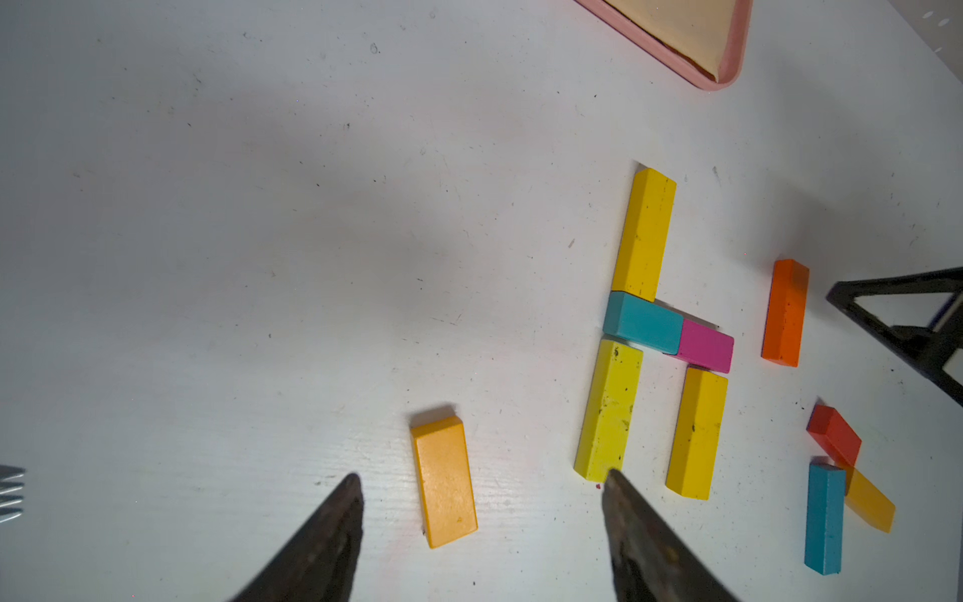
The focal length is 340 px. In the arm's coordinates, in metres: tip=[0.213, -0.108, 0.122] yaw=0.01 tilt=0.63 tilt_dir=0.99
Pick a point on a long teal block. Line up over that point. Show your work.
Long teal block: at (640, 322)
Where the gripper would land: (409, 396)
Error right in the picture ~ 0.157 m
Error up in the picture ~ 0.037 m
Picture right, in the arm's axes = (cos(yaw), sin(yaw)) = (cos(0.01), sin(0.01)) = (1.000, 0.010)
Picture up, in the arm's axes = (-sin(yaw), cos(yaw)) = (-0.010, 1.000)
Move = error right * picture right + error up * picture up = 0.157 * (1.000, 0.010) + 0.037 * (-0.010, 1.000) = (0.157, 0.039) m
Goal = tip + move = (0.213, -0.108) + (0.157, 0.039) = (0.370, -0.069) m
Length of the move = sqrt(0.157**2 + 0.039**2) = 0.162 m
Lined up before moving (within 0.02 m)? 0.162 >= 0.02, so no
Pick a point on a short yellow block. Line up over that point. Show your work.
Short yellow block: at (703, 392)
Where the gripper would land: (409, 396)
Error right in the picture ~ 0.222 m
Error up in the picture ~ -0.013 m
Picture right, in the arm's axes = (cos(yaw), sin(yaw)) = (cos(0.01), sin(0.01)) = (1.000, 0.010)
Picture up, in the arm's axes = (-sin(yaw), cos(yaw)) = (-0.010, 1.000)
Move = error right * picture right + error up * picture up = 0.222 * (1.000, 0.010) + (-0.013) * (-0.010, 1.000) = (0.222, -0.011) m
Goal = tip + move = (0.213, -0.108) + (0.222, -0.011) = (0.435, -0.119) m
Length of the move = sqrt(0.222**2 + (-0.011)**2) = 0.222 m
Lined up before moving (within 0.02 m)? 0.222 >= 0.02, so no
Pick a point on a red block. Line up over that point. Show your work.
Red block: at (830, 431)
Where the gripper would land: (409, 396)
Error right in the picture ~ 0.388 m
Error up in the picture ~ -0.061 m
Picture right, in the arm's axes = (cos(yaw), sin(yaw)) = (cos(0.01), sin(0.01)) = (1.000, 0.010)
Picture up, in the arm's axes = (-sin(yaw), cos(yaw)) = (-0.010, 1.000)
Move = error right * picture right + error up * picture up = 0.388 * (1.000, 0.010) + (-0.061) * (-0.010, 1.000) = (0.389, -0.057) m
Goal = tip + move = (0.213, -0.108) + (0.389, -0.057) = (0.602, -0.165) m
Length of the move = sqrt(0.389**2 + (-0.057)**2) = 0.393 m
Lined up before moving (within 0.02 m)? 0.393 >= 0.02, so no
